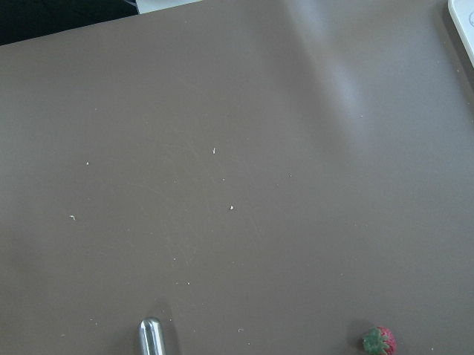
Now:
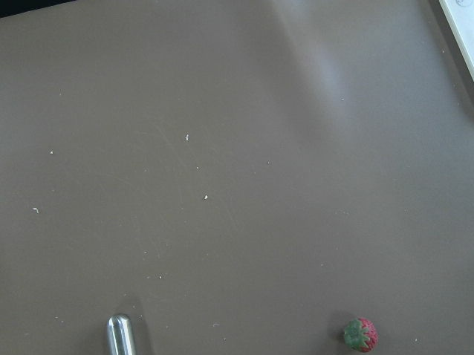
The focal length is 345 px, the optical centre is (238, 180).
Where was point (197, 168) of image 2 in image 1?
[223, 180]
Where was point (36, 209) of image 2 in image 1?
[72, 217]
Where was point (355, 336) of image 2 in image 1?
[374, 344]
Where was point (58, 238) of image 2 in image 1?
[93, 245]
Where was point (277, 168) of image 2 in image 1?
[299, 181]
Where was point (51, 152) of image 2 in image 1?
[87, 163]
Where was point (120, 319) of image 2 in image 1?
[152, 323]
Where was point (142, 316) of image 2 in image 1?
[171, 319]
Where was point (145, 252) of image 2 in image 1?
[174, 259]
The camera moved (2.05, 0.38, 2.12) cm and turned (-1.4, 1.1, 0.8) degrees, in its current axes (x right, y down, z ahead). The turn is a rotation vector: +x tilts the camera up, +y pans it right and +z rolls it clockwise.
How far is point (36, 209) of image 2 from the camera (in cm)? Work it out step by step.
Same point in image 1: (72, 217)
Lens distortion: small
With the camera's turn undone = (72, 217) rotated by (1.4, -1.1, -0.8) degrees = (65, 211)
Parallax in x = 65 - 36 = 29 px
Pixels from centre = 65 - 238 = -173 px
Depth = (focal length * move right - pixels from centre * move ahead) / parallax = (345 * 2.05 - (-173) * 2.12) / 29 = (707.25 - (-366.76)) / 29 = 1074.01 / 29 = 37.0 cm
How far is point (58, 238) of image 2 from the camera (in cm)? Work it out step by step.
Same point in image 1: (93, 245)
Lens distortion: small
With the camera's turn undone = (93, 245) rotated by (1.4, -1.1, -0.8) degrees = (87, 239)
Parallax in x = 87 - 58 = 29 px
Pixels from centre = 87 - 238 = -151 px
Depth = (focal length * move right - pixels from centre * move ahead) / parallax = (345 * 2.05 - (-151) * 2.12) / 29 = (707.25 - (-320.12)) / 29 = 1027.37 / 29 = 35.4 cm
